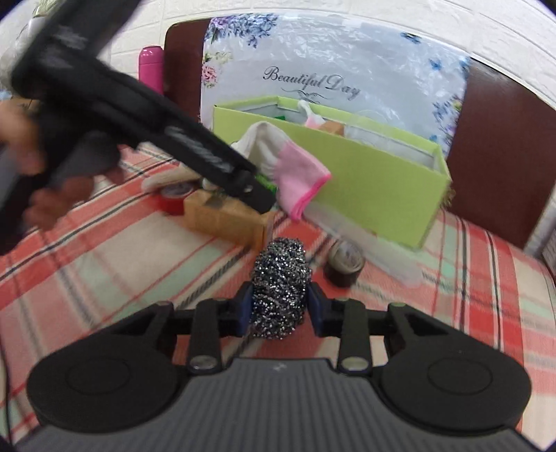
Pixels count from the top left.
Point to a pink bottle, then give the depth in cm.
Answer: (151, 70), 46.0 cm
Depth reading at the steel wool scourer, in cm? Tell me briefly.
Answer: The camera is separated from the steel wool scourer by 13.2 cm.
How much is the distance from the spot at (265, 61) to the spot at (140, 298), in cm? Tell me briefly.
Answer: The Euclidean distance from the spot at (265, 61) to the spot at (140, 298) measures 41.8 cm.
